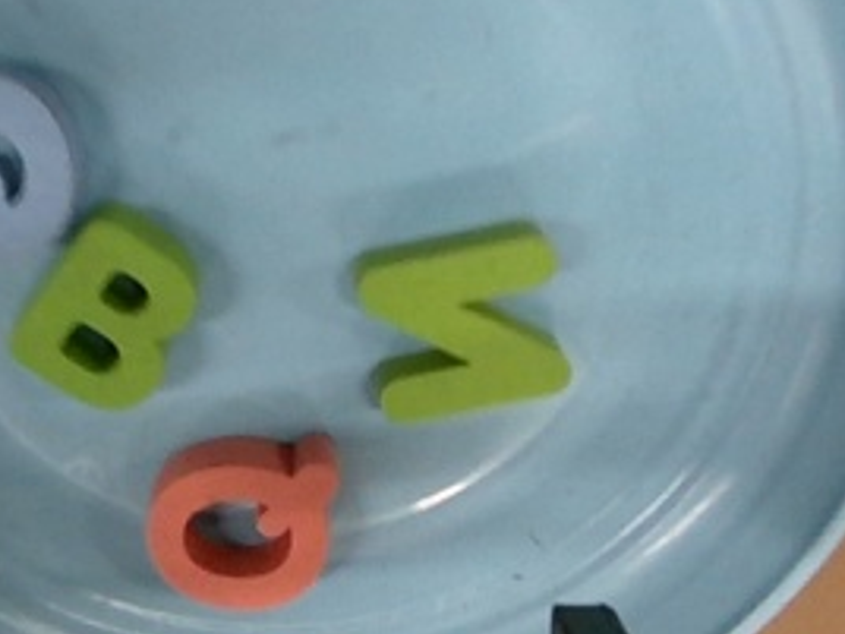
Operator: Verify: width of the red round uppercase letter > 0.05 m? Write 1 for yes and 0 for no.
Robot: 0
